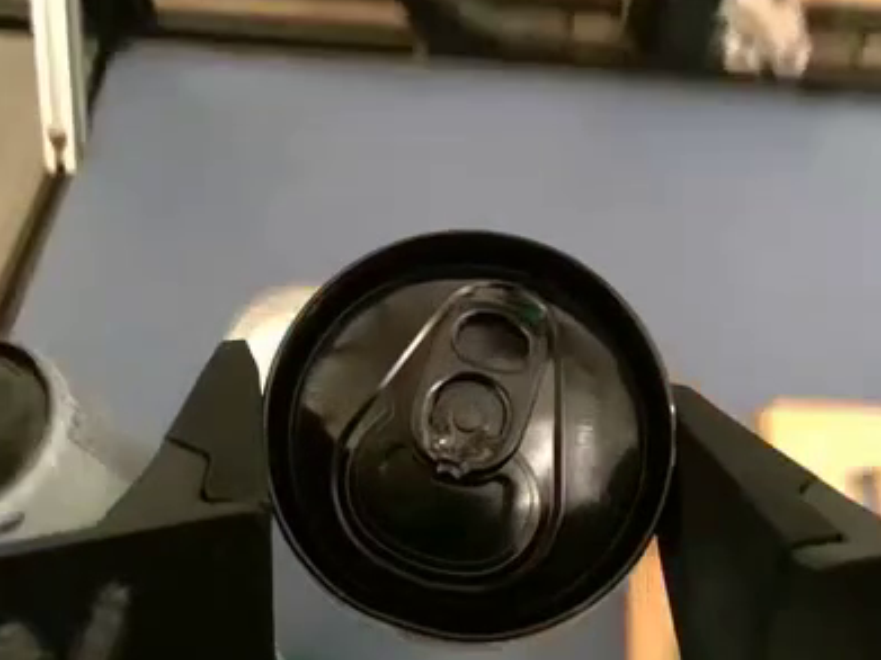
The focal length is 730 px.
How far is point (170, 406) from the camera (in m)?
0.359
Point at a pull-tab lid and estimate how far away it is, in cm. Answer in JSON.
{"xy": [467, 397], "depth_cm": 10.0}
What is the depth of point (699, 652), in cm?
8.7
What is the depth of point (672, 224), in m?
0.415
